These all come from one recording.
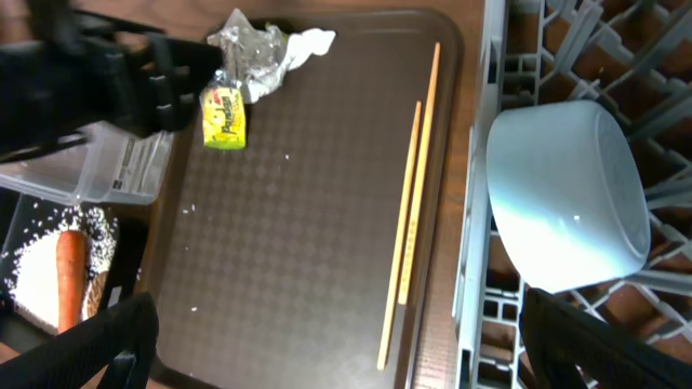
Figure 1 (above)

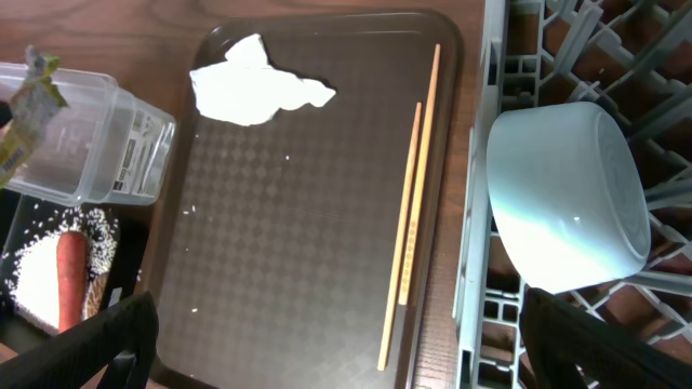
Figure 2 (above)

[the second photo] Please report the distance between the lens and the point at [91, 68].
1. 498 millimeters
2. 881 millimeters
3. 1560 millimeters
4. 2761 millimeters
1

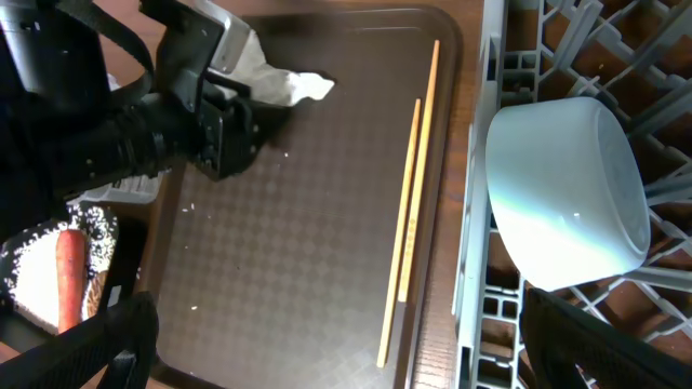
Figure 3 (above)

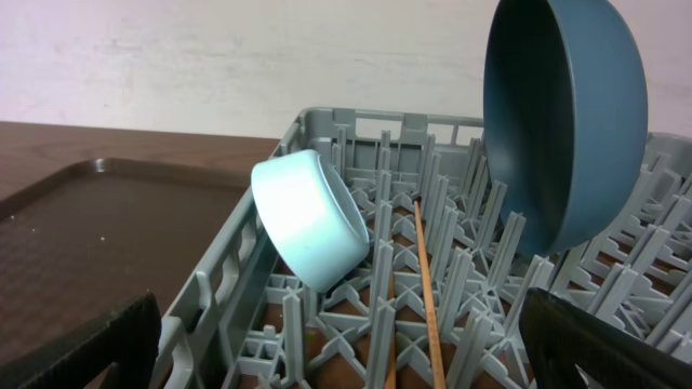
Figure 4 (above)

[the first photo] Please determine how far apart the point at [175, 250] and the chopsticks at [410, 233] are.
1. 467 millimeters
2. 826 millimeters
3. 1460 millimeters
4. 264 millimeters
4

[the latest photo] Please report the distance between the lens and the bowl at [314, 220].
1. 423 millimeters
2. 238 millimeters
2

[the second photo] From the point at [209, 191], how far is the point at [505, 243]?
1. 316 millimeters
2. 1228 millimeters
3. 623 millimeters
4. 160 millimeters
1

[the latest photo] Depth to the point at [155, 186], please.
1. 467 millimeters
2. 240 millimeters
1

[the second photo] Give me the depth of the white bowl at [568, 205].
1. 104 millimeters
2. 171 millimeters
2

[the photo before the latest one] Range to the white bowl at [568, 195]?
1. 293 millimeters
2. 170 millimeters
2

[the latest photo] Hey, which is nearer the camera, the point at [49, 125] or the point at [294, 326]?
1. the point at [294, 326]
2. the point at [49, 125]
1

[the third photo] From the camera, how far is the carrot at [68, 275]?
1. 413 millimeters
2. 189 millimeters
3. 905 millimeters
1

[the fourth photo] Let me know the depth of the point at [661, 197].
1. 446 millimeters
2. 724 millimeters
1

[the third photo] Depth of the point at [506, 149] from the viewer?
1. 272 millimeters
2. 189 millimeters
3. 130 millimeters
2

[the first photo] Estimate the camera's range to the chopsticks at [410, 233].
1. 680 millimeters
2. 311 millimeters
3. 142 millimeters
2

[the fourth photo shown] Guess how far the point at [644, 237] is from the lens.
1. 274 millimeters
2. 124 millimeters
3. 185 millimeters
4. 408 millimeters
1

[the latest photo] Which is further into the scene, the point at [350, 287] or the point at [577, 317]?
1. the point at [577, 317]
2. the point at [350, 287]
2

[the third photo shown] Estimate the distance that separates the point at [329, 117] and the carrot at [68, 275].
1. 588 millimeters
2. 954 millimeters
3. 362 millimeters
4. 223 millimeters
3

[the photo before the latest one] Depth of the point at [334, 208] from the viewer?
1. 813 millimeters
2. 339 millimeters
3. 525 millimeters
2

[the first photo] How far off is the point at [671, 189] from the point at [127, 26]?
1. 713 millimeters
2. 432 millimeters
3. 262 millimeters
2

